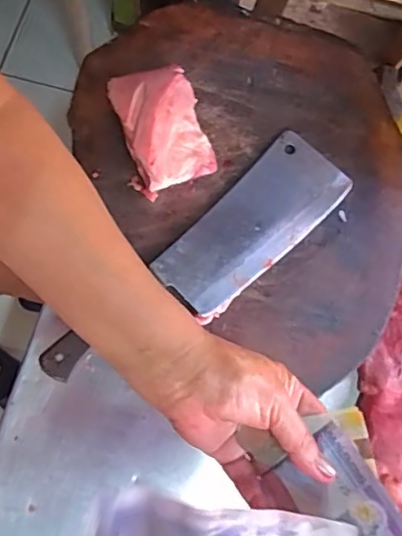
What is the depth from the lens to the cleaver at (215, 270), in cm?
55.5
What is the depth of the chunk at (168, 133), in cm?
58.0
